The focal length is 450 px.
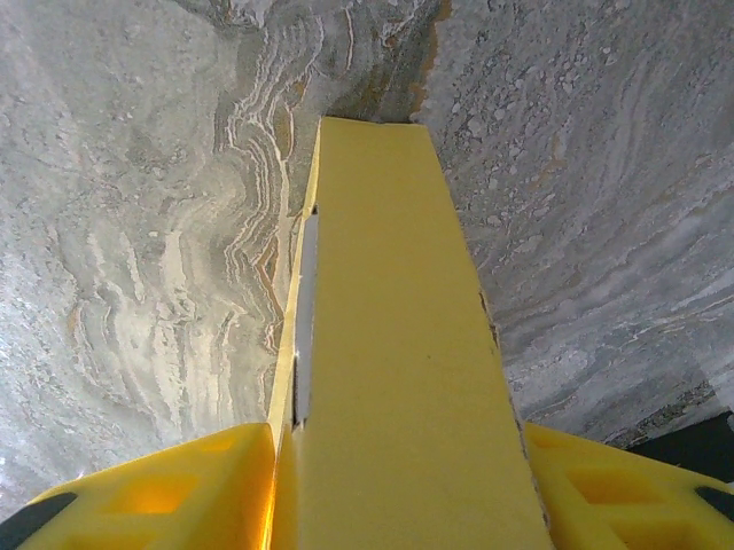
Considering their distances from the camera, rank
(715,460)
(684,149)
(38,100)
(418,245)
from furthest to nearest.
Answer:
(715,460), (684,149), (38,100), (418,245)

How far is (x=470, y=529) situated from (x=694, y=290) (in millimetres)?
205

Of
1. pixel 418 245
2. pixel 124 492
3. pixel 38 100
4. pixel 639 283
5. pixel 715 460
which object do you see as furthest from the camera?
pixel 715 460

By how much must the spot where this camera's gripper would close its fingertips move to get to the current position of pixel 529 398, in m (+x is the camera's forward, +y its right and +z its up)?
(0.169, 0.090, -0.036)

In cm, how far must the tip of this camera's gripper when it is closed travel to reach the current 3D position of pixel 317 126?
8.6

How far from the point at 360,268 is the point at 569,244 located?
12.0 centimetres

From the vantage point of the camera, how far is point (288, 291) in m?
0.173

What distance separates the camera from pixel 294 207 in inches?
5.75

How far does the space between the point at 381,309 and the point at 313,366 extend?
0.63 inches

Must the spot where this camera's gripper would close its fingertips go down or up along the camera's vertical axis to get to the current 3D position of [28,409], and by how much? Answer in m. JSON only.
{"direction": "down", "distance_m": 0.029}

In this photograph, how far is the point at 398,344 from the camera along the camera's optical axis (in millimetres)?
72

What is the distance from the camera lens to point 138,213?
0.140 m

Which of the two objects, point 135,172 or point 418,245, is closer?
point 418,245

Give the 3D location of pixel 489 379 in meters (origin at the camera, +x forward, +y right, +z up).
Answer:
(0.070, 0.018, -0.016)

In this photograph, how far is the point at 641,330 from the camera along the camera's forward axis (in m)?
0.224

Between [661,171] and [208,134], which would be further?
[661,171]

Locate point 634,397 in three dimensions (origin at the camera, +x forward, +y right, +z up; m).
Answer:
(0.278, 0.163, -0.076)

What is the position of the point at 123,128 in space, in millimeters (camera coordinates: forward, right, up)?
(121, -67, 40)

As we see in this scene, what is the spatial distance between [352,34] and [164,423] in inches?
8.35

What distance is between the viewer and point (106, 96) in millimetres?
114

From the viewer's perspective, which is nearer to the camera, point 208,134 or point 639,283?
point 208,134

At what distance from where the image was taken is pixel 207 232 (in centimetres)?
14.9

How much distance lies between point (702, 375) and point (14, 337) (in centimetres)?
35.2

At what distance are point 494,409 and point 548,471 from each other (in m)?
0.013

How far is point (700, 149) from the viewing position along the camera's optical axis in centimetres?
14.8

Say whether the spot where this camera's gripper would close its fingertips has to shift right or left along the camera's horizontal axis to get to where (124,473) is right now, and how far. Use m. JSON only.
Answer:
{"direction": "left", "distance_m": 0.040}

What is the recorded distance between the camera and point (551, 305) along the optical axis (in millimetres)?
200
